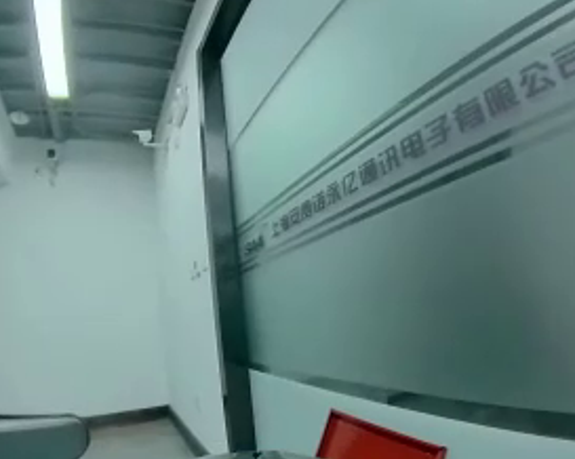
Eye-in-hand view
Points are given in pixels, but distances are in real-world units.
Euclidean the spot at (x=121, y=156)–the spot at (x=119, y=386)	108 inches
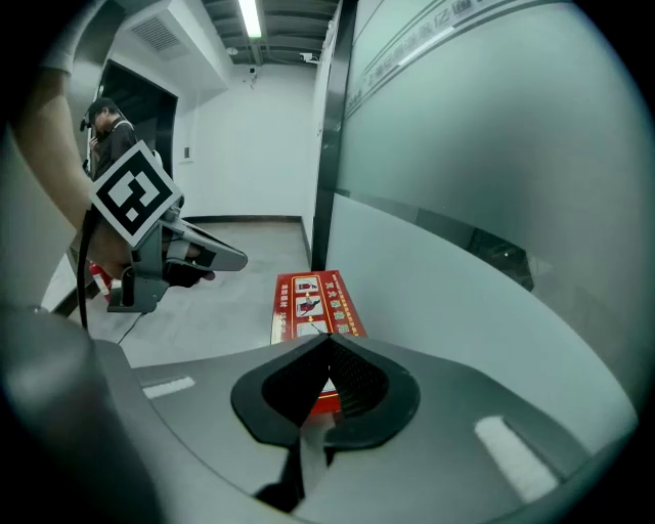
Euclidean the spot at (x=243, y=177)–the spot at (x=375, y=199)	127 inches
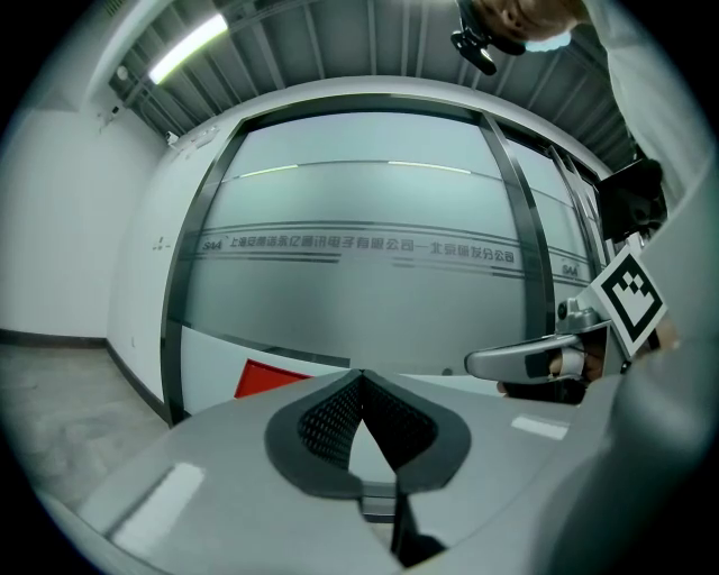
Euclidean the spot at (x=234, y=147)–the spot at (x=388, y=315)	70 inches
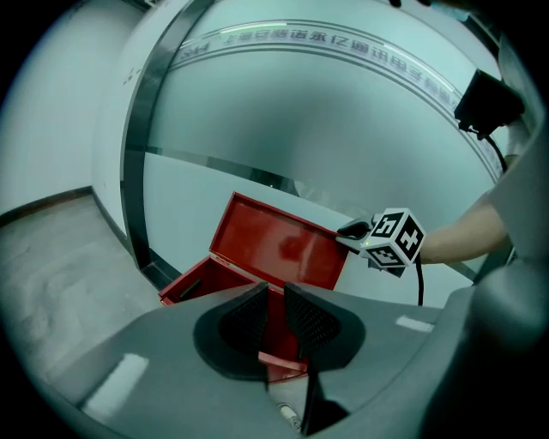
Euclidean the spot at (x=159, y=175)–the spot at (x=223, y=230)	18 inches
